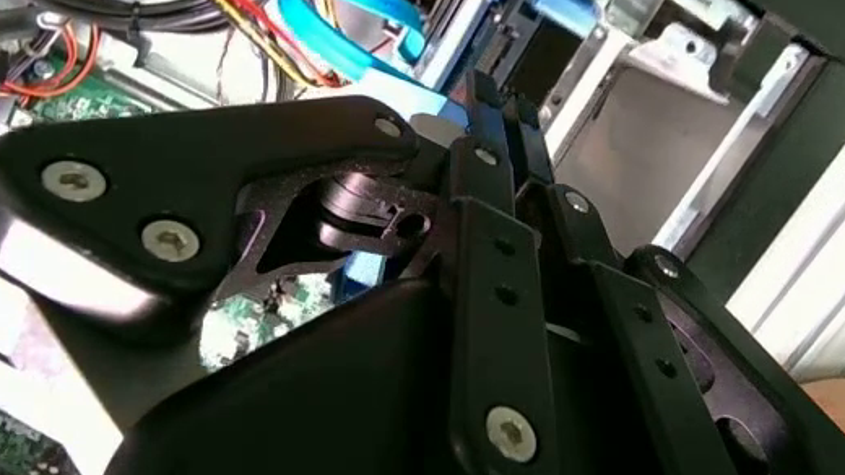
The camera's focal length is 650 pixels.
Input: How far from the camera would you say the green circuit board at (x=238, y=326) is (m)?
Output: 0.343 m
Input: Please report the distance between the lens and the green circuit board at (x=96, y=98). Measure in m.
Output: 0.302 m
